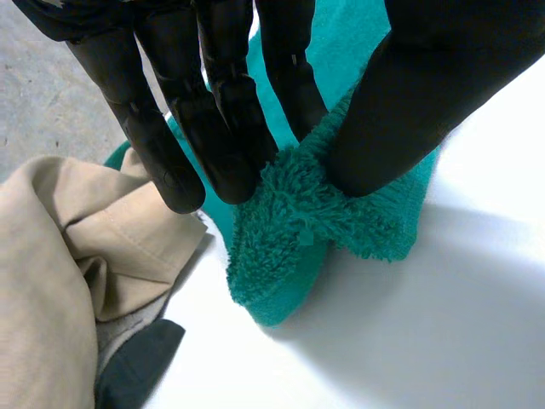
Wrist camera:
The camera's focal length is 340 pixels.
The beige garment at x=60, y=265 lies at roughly 16 centimetres from the camera.
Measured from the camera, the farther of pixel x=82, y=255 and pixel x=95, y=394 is pixel x=82, y=255.
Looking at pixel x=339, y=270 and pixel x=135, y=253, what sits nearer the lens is pixel x=339, y=270.
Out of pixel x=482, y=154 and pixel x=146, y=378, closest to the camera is pixel x=482, y=154.
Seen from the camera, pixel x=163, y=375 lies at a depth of 17 centimetres.
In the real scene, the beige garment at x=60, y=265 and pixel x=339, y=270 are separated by 14 centimetres, point to point.
